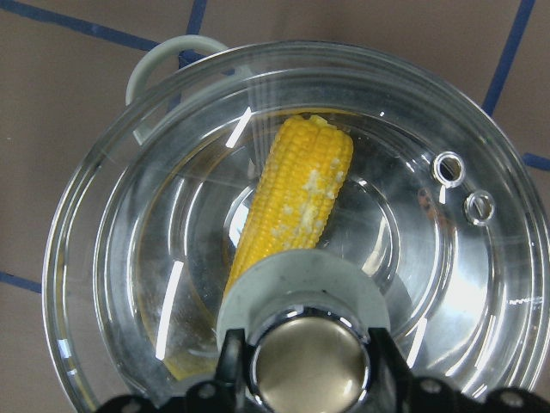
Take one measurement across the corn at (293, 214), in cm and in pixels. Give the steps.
Real size ≈ 4.9 cm
Endpoints: (253, 200), (325, 226)
Apparent size = √((325 − 253)² + (226 − 200)²) = 77 px
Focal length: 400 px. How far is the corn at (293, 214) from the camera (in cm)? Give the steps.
Distance from the camera = focal length × real size ÷ apparent size = 400 × 4.9 ÷ 77 = 25.5 cm
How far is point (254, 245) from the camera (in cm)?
25.0
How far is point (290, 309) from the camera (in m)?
0.138
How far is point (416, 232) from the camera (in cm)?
27.0
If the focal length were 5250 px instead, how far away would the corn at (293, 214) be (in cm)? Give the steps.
Distance from the camera = focal length × real size ÷ apparent size = 5250 × 4.9 ÷ 77 = 334.1 cm
